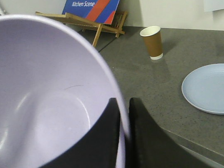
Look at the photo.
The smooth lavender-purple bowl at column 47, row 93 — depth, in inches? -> 6.4
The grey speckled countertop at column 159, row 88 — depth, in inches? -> 30.0
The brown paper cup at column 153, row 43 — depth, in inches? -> 35.0
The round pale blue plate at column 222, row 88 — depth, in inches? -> 26.0
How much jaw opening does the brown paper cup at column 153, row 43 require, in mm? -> 72
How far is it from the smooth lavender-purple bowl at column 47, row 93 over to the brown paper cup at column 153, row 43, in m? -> 0.756
